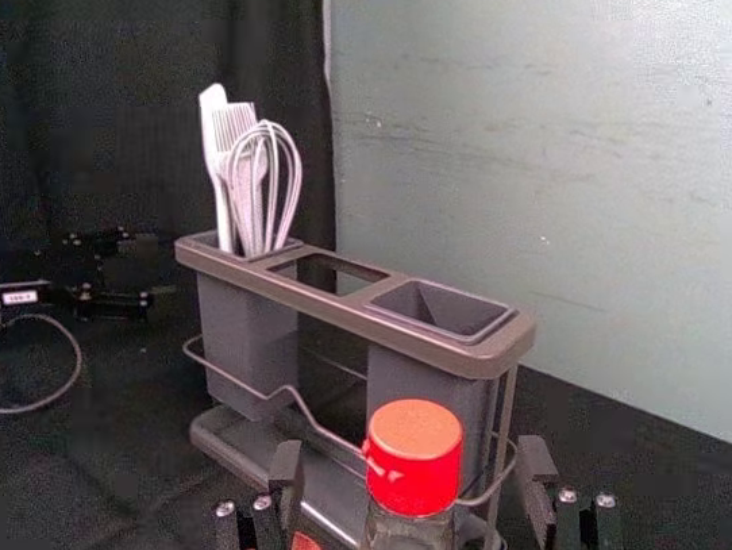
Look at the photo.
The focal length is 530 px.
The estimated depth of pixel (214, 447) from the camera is 0.387 meters.
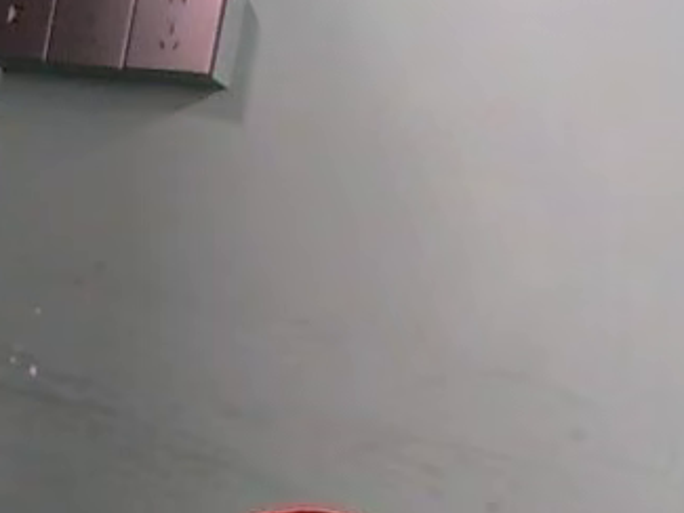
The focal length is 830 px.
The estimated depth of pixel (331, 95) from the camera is 0.717 meters.
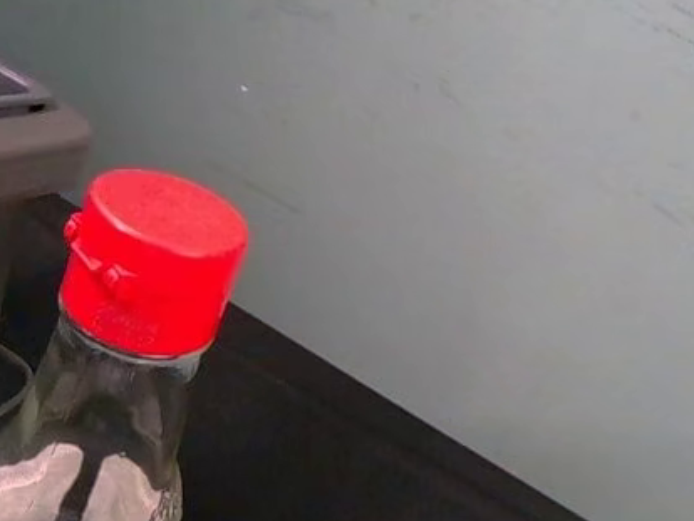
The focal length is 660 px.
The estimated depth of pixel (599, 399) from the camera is 0.670 meters.
